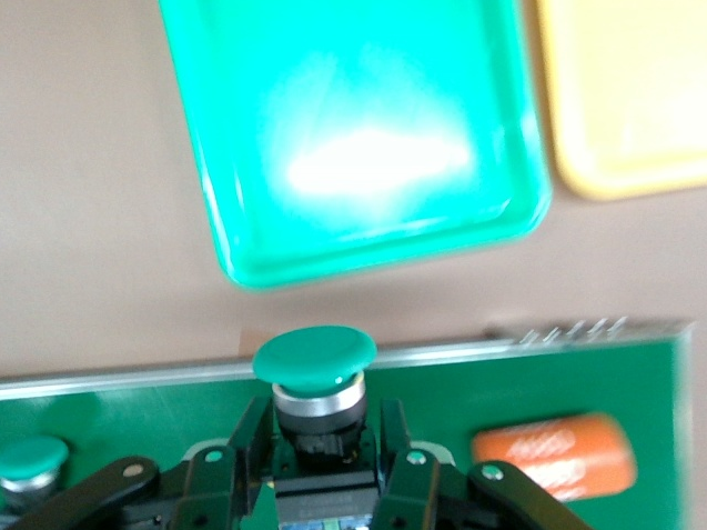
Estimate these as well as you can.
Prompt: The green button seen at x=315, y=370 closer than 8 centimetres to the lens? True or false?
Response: False.

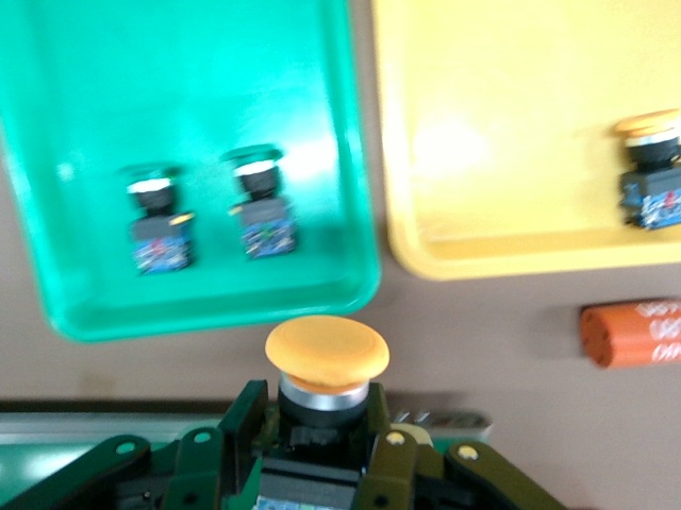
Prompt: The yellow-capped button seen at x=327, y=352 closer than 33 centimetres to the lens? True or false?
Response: True.

